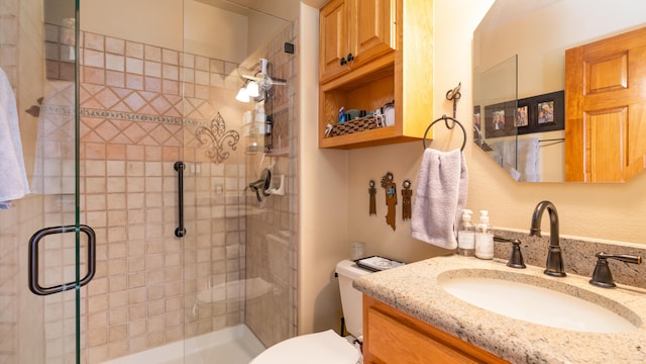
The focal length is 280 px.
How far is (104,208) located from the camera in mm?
1863

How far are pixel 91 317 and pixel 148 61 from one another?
5.79 ft

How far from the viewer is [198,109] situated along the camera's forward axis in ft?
5.86

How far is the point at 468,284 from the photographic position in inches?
36.8

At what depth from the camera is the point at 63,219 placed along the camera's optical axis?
1.13 meters

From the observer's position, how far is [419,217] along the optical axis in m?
1.21

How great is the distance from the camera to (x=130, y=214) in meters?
1.94

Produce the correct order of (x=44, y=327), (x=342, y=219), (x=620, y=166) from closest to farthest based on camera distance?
1. (x=620, y=166)
2. (x=44, y=327)
3. (x=342, y=219)

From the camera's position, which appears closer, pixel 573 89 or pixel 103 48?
pixel 573 89

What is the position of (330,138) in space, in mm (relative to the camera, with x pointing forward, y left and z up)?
(1617, -43, 251)

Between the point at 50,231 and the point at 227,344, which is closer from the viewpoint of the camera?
the point at 50,231

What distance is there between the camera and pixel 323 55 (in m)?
1.61

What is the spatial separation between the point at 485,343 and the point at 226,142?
5.54 feet

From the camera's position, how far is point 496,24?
108 centimetres

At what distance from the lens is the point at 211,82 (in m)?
1.77

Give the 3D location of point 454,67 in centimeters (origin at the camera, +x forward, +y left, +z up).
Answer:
(122, -57, 50)

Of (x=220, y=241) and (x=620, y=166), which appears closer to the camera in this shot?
(x=620, y=166)

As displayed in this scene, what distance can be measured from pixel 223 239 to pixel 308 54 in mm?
1375

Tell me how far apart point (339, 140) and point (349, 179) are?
35cm

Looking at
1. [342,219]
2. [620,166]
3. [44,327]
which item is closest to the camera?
[620,166]

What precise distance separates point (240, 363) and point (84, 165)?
1.65m

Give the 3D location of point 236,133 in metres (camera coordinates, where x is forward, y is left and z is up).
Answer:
(1.83, 0.56, 0.31)

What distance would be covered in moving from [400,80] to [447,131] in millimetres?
315
